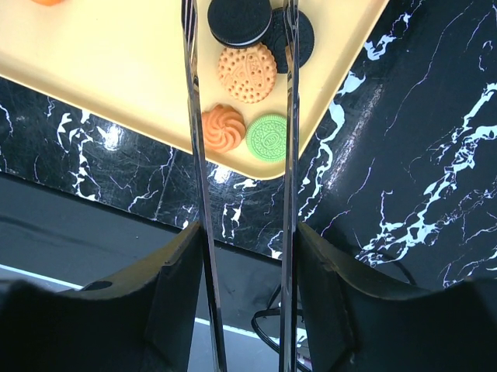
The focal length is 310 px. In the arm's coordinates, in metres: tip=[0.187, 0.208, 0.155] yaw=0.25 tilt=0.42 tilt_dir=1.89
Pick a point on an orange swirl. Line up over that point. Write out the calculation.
Orange swirl: pixel (223, 124)
Going straight down, the gripper lands at: (254, 144)
Gap right in the image ≈ -0.026 m
Gap up in the image ≈ 0.019 m
Image right, in the arm's axes = (cos(yaw), sin(yaw)) = (cos(0.25), sin(0.25)) = (0.969, 0.247)
Image up, in the arm's axes = (-sin(yaw), cos(yaw)) = (-0.247, 0.969)
Move = gap right × image right + gap up × image up = -0.026 × (0.969, 0.247) + 0.019 × (-0.247, 0.969) = (-0.030, 0.012) m
New position = tip + move = (0.187, 0.208) + (-0.030, 0.012) = (0.157, 0.220) m
Length of the move = √((-0.030)² + 0.012²) = 0.032 m
Lined up before moving (within 0.02 m)? 0.032 ≥ 0.02, so no
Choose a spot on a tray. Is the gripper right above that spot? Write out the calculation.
Tray: pixel (106, 57)
Going straight down, the gripper lands at: (254, 144)
Gap right in the image ≈ -0.121 m
Gap up in the image ≈ 0.072 m
Image right, in the arm's axes = (cos(yaw), sin(yaw)) = (cos(0.25), sin(0.25)) = (0.969, 0.247)
Image up, in the arm's axes = (-sin(yaw), cos(yaw)) = (-0.247, 0.969)
Move = gap right × image right + gap up × image up = -0.121 × (0.969, 0.247) + 0.072 × (-0.247, 0.969) = (-0.135, 0.040) m
New position = tip + move = (0.187, 0.208) + (-0.135, 0.040) = (0.052, 0.248) m
Length of the move = √((-0.135)² + 0.040²) = 0.141 m
Lined up (within 0.02 m)? 0.141 ≥ 0.02, so no
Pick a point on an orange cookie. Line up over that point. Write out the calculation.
Orange cookie: pixel (247, 71)
Going straight down, the gripper lands at: (254, 144)
Gap right in the image ≈ -0.005 m
Gap up in the image ≈ 0.062 m
Image right, in the arm's axes = (cos(yaw), sin(yaw)) = (cos(0.25), sin(0.25)) = (0.969, 0.247)
Image up, in the arm's axes = (-sin(yaw), cos(yaw)) = (-0.247, 0.969)
Move = gap right × image right + gap up × image up = -0.005 × (0.969, 0.247) + 0.062 × (-0.247, 0.969) = (-0.020, 0.059) m
New position = tip + move = (0.187, 0.208) + (-0.020, 0.059) = (0.167, 0.267) m
Length of the move = √((-0.020)² + 0.059²) = 0.062 m
Lined up before moving (within 0.02 m)? 0.062 ≥ 0.02, so no
